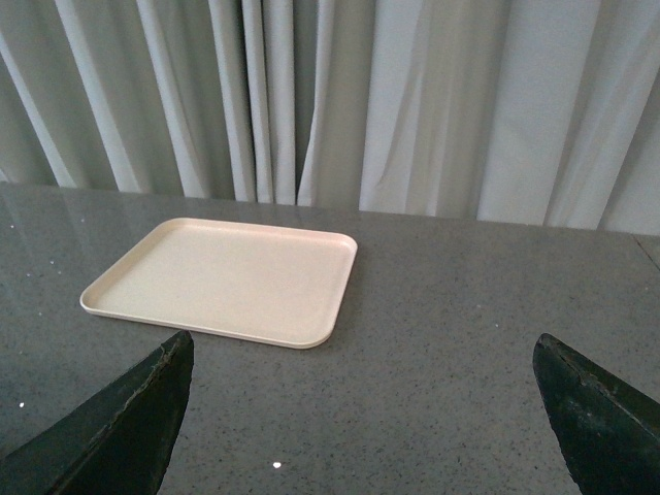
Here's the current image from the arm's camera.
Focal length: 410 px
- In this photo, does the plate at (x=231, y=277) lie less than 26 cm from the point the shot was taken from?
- No.
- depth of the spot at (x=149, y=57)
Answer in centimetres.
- About 64.3 cm.
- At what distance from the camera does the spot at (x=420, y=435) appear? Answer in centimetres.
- About 34.2 cm.
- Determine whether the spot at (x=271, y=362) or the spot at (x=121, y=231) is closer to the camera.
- The spot at (x=271, y=362).
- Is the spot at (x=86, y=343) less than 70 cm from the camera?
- Yes.
